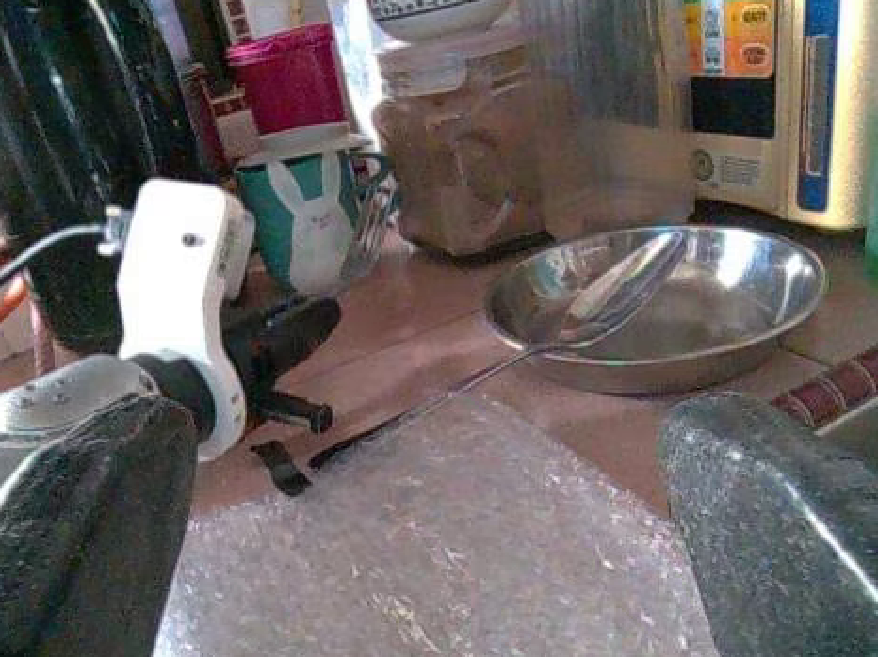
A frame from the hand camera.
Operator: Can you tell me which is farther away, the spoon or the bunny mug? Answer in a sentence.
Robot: It's the bunny mug.
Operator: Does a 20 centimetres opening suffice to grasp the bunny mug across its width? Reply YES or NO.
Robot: YES.
